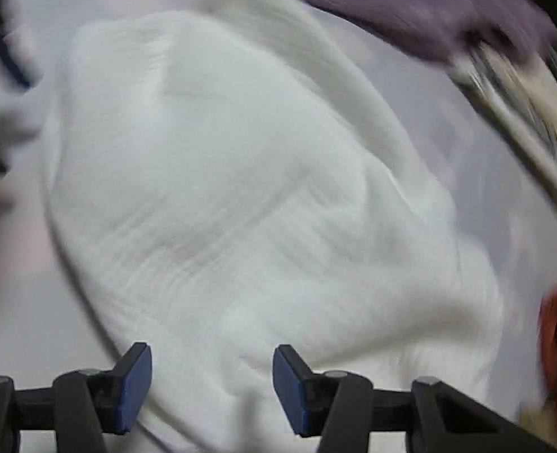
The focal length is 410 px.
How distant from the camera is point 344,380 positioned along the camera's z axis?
0.095 metres

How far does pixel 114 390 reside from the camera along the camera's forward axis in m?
0.087

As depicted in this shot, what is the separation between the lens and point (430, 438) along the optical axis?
66 millimetres

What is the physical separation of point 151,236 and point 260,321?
74 millimetres

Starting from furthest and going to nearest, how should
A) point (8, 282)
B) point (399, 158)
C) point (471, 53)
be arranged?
1. point (471, 53)
2. point (399, 158)
3. point (8, 282)

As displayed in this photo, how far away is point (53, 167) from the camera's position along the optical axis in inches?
8.67

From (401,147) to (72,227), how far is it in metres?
0.206

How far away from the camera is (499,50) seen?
600 millimetres

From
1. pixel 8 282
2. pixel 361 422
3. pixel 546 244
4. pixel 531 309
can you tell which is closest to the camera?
pixel 361 422

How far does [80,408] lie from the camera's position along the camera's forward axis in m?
0.070

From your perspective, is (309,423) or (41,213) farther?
(41,213)

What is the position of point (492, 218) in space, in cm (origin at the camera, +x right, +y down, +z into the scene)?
(25.5, -1.3, 45.2)

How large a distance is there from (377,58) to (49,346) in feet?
1.617

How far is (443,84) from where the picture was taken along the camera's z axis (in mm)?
578

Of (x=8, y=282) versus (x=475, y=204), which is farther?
(x=475, y=204)

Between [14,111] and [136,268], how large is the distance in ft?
0.458

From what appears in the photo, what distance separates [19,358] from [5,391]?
0.117 meters

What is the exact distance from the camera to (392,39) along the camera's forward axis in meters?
0.572

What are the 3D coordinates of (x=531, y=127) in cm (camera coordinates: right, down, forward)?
(41.7, -16.3, 58.0)

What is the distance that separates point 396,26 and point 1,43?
52.7 centimetres

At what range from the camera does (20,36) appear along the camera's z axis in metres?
0.263

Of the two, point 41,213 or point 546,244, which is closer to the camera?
point 41,213

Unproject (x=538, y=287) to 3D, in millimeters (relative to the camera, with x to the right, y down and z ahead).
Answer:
(325, 67, 444)
